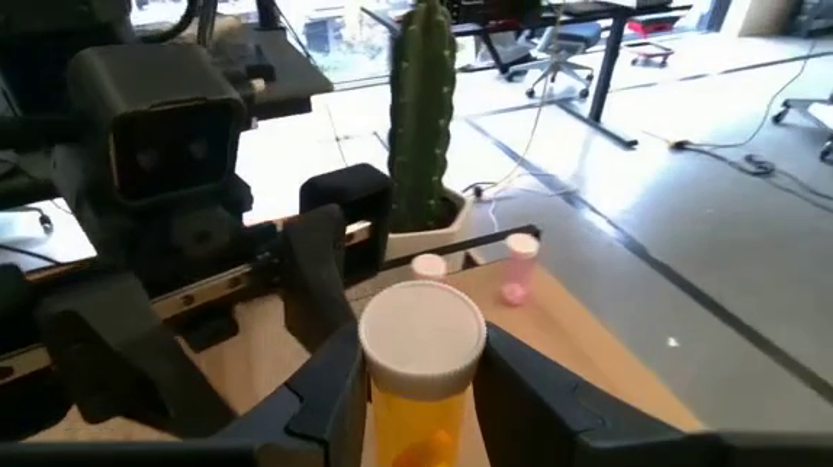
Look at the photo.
Query: How far into the scene is the pink bottle at <521, 244>, counting from the camera?
Result: Approximately 0.38 m.
Query: How far does the white cap at <421, 324> lie from the point of view of this shot?
Result: It's about 0.10 m away.
